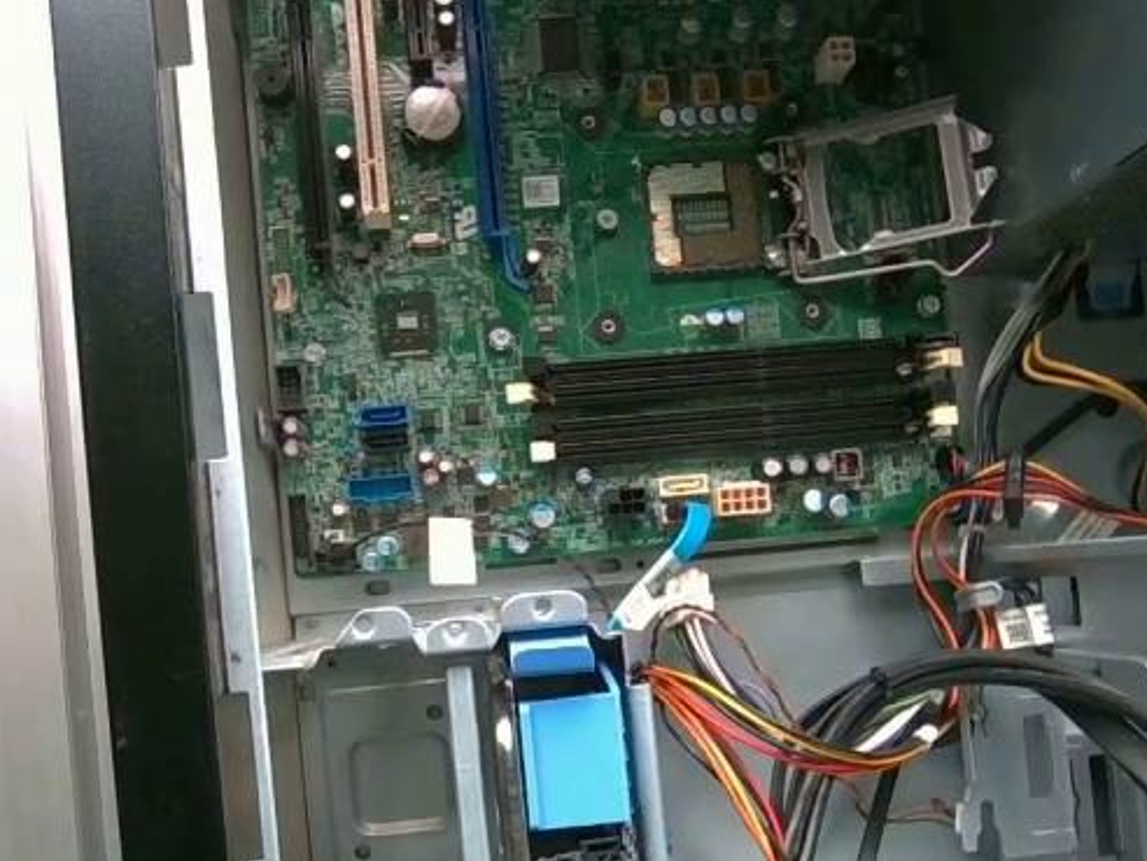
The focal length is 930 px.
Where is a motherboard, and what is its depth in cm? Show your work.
Position in the image: (604, 250)
Endpoints: (266, 287), (945, 251)
Apparent span = √((945 - 266)² + (287 - 251)²) = 680 px
Physical span ≈ 24.2 cm
Depth = focal length · physical span / apparent span = 930 · 24.2 / 680 = 33.1 cm
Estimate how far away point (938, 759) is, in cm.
34.9
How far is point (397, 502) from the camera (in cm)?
32.7
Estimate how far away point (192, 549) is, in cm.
16.9
